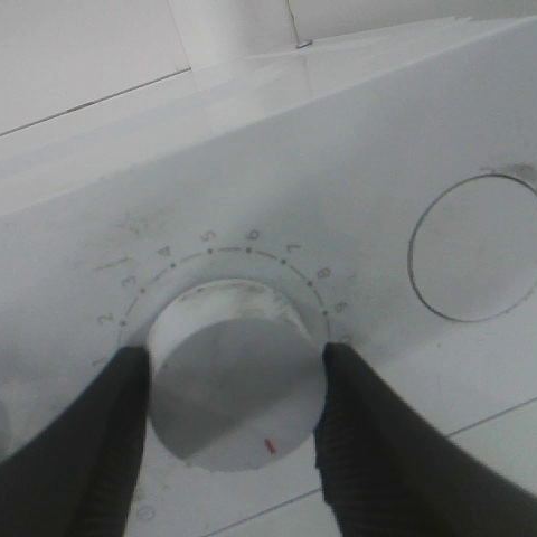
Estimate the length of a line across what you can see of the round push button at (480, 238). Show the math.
True size ≈ 3.6 cm
Edge pixels: (480, 176), (480, 321)
Size in the image = 321 − 176 = 145 px
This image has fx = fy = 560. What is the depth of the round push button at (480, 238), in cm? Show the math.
Depth = focal length × true size ÷ size in the image = 560 × 3.6 ÷ 145 = 13.9 cm
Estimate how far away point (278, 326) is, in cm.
10.6
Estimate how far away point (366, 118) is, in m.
0.12
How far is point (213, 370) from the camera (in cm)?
10.6
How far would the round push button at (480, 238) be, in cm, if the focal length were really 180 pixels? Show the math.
Depth = focal length × true size ÷ size in the image = 180 × 3.6 ÷ 145 = 4.5 cm
